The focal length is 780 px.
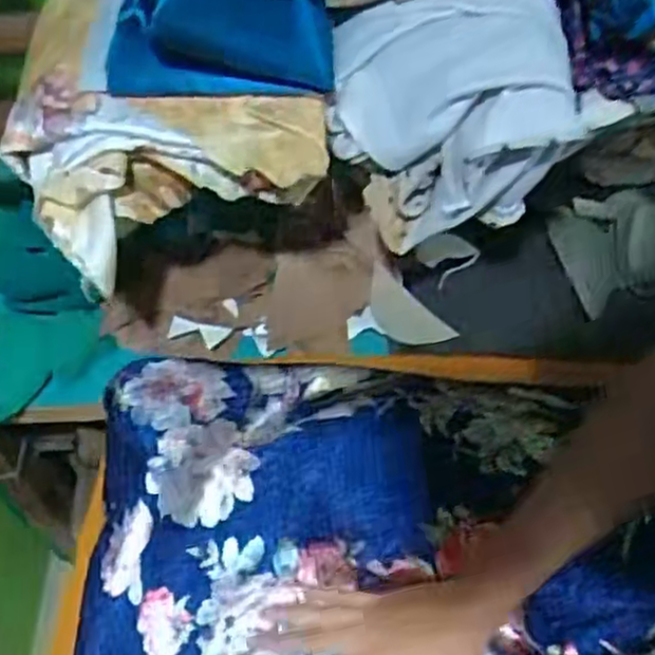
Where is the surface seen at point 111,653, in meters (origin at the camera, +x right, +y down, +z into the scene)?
(-0.146, 0.220, 0.529)

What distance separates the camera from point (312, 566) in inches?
22.34

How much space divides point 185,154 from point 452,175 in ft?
0.67

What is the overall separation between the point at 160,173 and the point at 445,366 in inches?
11.18

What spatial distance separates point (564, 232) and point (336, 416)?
43.5cm

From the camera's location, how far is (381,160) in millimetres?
609

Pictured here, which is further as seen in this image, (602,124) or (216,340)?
(216,340)

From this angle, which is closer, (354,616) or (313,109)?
(354,616)

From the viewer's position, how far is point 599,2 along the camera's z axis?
0.60 meters

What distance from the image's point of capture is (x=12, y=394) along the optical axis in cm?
82.3

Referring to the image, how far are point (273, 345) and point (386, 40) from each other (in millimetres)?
358

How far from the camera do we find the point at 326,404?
600 millimetres

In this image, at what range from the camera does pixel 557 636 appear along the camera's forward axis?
0.52 meters

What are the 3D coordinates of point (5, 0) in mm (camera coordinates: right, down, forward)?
(-401, -408, 982)

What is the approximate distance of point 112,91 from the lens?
0.58m

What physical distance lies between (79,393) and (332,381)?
0.34m

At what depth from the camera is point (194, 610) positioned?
0.55 metres

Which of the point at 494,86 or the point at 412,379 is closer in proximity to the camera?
the point at 494,86

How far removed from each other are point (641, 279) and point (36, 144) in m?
0.61

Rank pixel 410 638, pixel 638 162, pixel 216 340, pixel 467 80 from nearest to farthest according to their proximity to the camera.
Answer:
pixel 410 638
pixel 467 80
pixel 216 340
pixel 638 162

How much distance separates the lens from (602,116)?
2.108 ft

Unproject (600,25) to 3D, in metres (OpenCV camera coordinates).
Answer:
(0.213, -0.236, 0.606)

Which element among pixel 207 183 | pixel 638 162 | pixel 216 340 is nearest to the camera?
pixel 207 183
